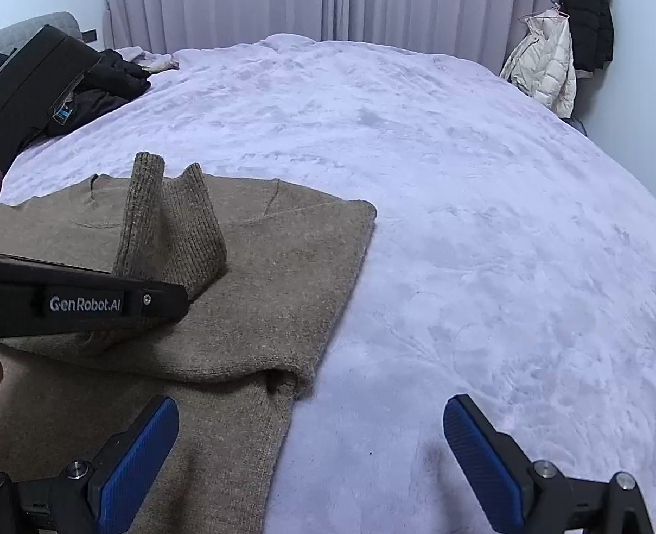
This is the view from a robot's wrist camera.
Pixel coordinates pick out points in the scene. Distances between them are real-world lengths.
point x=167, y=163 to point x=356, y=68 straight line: 52.3 cm
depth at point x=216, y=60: 94.6 cm
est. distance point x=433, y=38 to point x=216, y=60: 112.2 cm
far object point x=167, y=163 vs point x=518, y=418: Point x=167, y=163
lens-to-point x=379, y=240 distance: 23.3 cm
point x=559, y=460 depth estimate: 11.1 cm
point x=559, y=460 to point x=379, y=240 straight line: 18.0 cm
